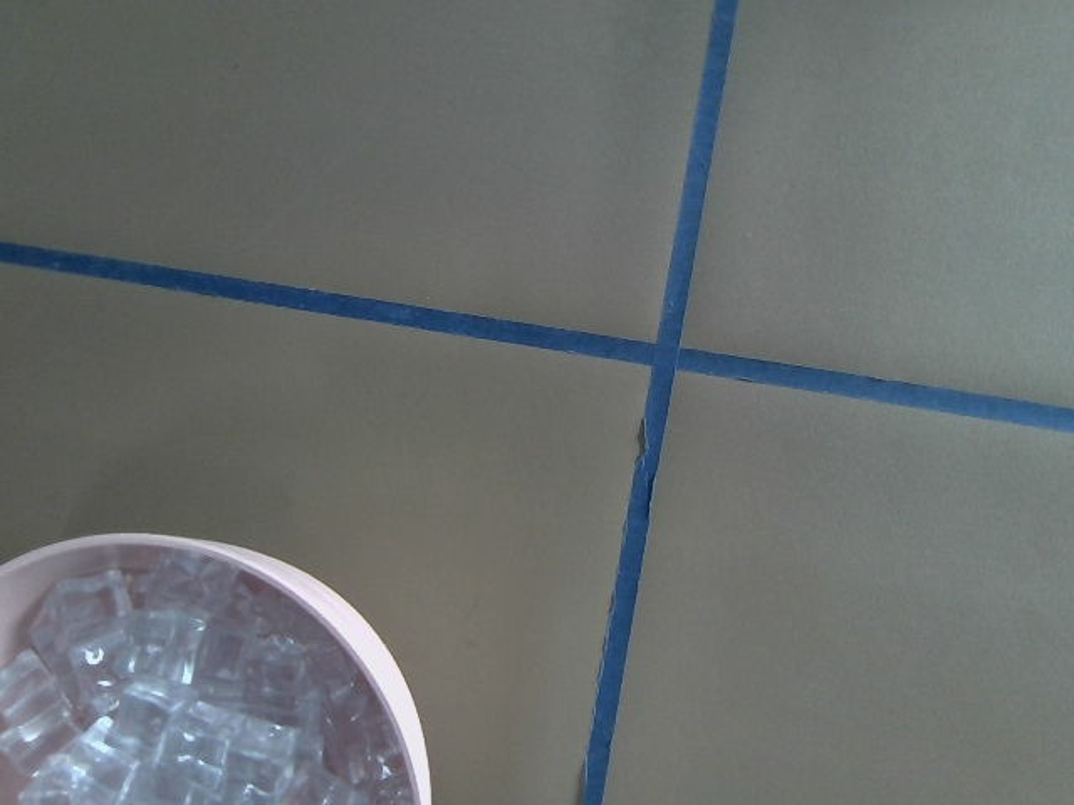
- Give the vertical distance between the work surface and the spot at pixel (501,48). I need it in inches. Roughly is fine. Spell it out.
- zero inches
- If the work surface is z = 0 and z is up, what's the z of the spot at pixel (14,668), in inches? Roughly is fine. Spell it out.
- two inches
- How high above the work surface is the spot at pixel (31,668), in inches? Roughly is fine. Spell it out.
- two inches
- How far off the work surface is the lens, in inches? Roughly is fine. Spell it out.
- fourteen inches
